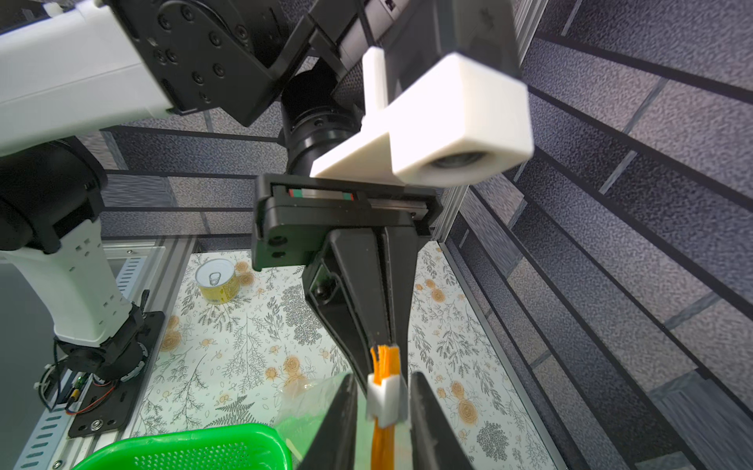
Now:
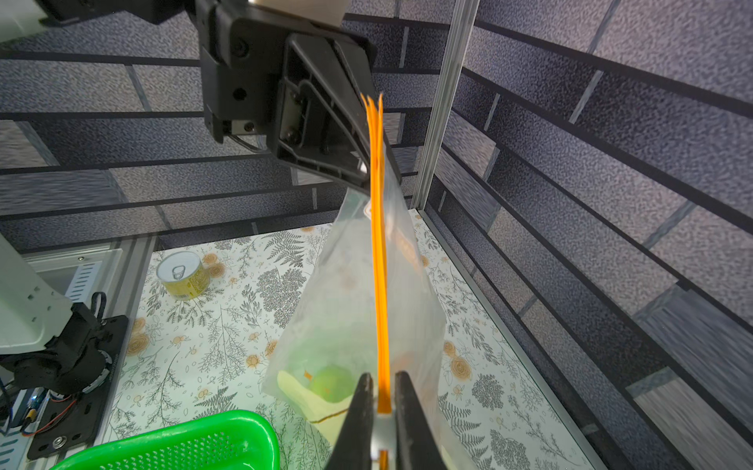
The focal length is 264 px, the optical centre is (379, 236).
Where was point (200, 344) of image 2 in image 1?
[226, 350]
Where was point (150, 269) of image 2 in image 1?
[188, 269]
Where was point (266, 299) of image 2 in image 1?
[289, 314]
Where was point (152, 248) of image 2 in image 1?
[191, 249]
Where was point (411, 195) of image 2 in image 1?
[434, 227]
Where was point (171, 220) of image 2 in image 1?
[212, 226]
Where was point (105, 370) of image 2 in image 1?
[141, 362]
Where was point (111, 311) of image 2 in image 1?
[151, 306]
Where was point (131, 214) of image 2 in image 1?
[178, 217]
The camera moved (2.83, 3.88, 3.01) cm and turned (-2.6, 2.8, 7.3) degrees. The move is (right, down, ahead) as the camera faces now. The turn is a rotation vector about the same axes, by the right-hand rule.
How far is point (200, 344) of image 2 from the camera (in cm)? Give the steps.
Match in image 1: (226, 350)
Lens distortion: small, but non-square pixels can throw off triangulation
Depth by eye ≈ 48.8 cm
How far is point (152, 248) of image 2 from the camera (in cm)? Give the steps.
Match in image 1: (191, 249)
Lens distortion: small
Corrected for the turn = (191, 249) rotated by (2.6, -2.8, -7.3) degrees = (174, 263)
Parallax in x = 174 - 152 = 22 px
Pixels from centre = 174 - 379 = -205 px
Depth = (focal length × move right - pixels from centre × move ahead) / parallax = (264 × 2.83 - (-205) × 3.01) / 22 = (747.12 - (-617.05)) / 22 = 1364.17 / 22 = 62.0 cm
